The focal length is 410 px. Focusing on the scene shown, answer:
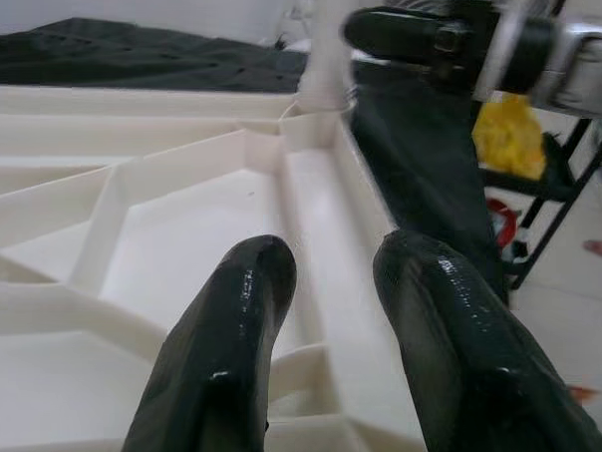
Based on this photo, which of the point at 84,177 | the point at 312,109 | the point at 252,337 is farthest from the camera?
the point at 312,109

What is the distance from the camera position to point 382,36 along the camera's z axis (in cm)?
25.8

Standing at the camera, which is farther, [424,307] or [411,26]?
[411,26]

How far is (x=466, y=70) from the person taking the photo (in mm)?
247

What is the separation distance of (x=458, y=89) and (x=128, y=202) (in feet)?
0.714

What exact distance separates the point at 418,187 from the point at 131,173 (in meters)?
0.219

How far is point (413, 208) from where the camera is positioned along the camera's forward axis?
1.000 ft

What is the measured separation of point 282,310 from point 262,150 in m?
0.212

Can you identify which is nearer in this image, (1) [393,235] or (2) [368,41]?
(1) [393,235]

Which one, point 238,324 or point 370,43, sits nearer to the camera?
point 238,324

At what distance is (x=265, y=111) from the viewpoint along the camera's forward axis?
0.983ft

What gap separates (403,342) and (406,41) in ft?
0.736

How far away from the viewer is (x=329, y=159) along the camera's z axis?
11.67 inches

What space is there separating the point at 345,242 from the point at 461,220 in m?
0.126

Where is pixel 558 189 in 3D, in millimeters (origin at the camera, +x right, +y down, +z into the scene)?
(648, -92, 1007)

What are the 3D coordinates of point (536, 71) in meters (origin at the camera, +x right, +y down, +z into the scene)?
(0.143, -0.094, 0.243)

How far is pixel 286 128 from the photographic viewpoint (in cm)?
29.3

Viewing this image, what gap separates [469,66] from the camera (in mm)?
245

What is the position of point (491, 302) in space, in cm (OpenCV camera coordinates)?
(3.1, 1.3, 6.5)

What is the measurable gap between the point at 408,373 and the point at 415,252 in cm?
2.4

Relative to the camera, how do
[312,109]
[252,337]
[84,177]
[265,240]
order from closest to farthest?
[252,337] < [265,240] < [84,177] < [312,109]

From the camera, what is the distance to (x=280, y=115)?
30.3cm

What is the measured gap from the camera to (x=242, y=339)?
0.201 feet
